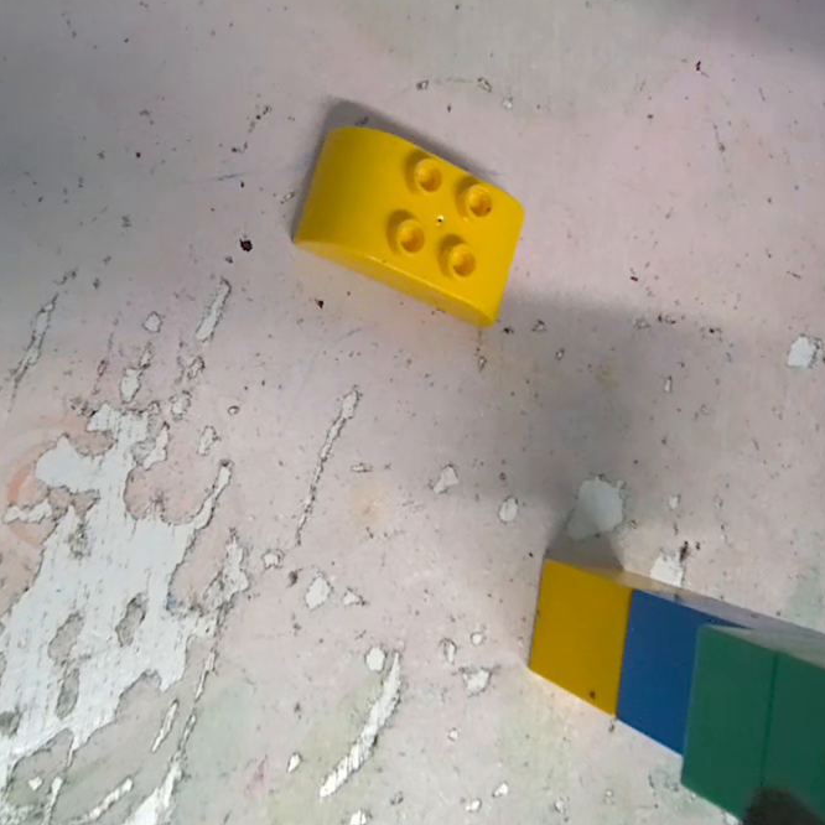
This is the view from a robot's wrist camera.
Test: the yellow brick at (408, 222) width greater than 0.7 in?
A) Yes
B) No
A)
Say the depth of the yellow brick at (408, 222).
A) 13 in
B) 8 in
B)
